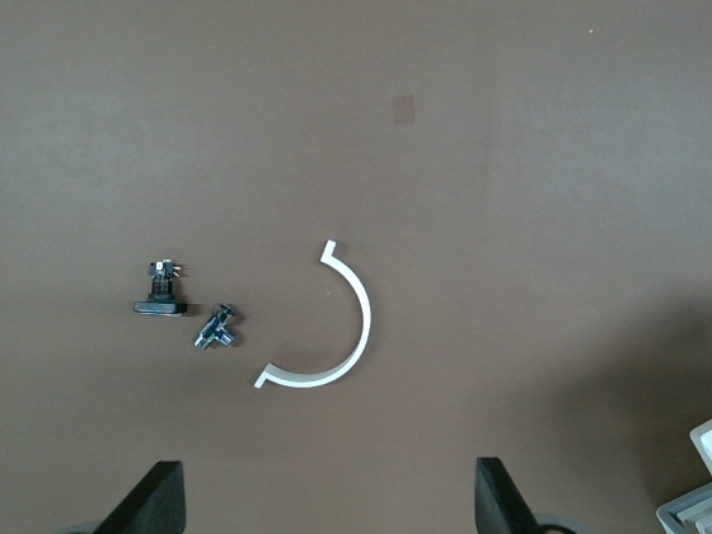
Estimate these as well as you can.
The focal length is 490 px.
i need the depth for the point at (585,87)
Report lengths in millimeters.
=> 535 millimeters
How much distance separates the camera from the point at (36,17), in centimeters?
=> 56.1 centimeters
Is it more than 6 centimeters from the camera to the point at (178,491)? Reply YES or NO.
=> YES
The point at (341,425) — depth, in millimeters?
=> 593 millimeters
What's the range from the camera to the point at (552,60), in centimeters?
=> 53.4 centimeters
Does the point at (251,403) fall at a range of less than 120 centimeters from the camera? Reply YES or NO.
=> YES
